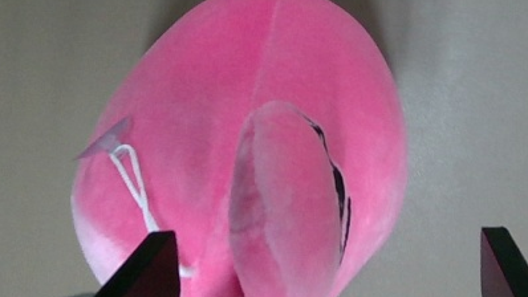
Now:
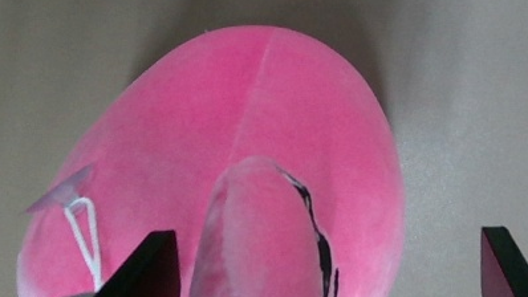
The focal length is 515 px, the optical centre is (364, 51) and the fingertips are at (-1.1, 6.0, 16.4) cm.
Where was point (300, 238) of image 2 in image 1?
[318, 165]
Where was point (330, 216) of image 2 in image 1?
[342, 152]
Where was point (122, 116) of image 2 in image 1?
[151, 71]
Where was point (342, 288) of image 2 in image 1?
[355, 213]
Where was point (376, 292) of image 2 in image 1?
[384, 217]
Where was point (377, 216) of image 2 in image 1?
[383, 152]
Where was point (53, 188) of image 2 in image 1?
[98, 138]
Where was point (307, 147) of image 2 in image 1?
[318, 93]
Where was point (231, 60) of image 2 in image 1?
[244, 18]
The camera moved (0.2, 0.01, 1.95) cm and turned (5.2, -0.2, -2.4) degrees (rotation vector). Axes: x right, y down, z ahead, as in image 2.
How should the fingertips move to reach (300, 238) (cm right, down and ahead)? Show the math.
In image 1: (318, 165)
Lens distortion: small
With the camera's turn undone = (318, 165) rotated by (-5.2, 0.2, 2.4) degrees = (313, 213)
Parallax in y = 213 - 238 = -25 px
Pixels from centre = 213 - 51 = 162 px
Depth = (focal length · move down - pixels from centre · move ahead) / parallax = (515 · 0.01 - 162 · 1.95) / (-25) = (5.15 - 315.9) / (-25) = -310.75 / (-25) = 12.4 cm
Right of the camera = (x - centre x) · depth / focal length = (300 - 364) · 12.4 / 515 = -1.5 cm
Down from the camera = (y - centre y) · depth / focal length = (238 - 51) · 12.4 / 515 = 4.5 cm
Offset = (right, down, depth) - fingertips = (-1.5, 4.5, 12.4) - (-1.1, 6.0, 16.4) = (-0.4, -1.5, -4.0) cm
Between the fingers? no
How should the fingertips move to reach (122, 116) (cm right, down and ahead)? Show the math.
In image 1: (151, 71)
Lens distortion: small
With the camera's turn undone = (151, 71) rotated by (-5.2, 0.2, 2.4) degrees = (150, 109)
Parallax in x = 150 - 122 = 28 px
Pixels from centre = 150 - 364 = -214 px
Depth = (focal length · move right - pixels from centre · move ahead) / parallax = (515 · 0.2 - (-214) · 1.95) / 28 = (103 - (-417.3)) / 28 = 520.3 / 28 = 18.6 cm
Right of the camera = (x - centre x) · depth / focal length = (122 - 364) · 18.6 / 515 = -8.7 cm
Down from the camera = (y - centre y) · depth / focal length = (116 - 51) · 18.6 / 515 = 2.3 cm
Offset = (right, down, depth) - fingertips = (-8.7, 2.3, 18.6) - (-1.1, 6.0, 16.4) = (-7.6, -3.7, 2.2) cm
Between the fingers? no
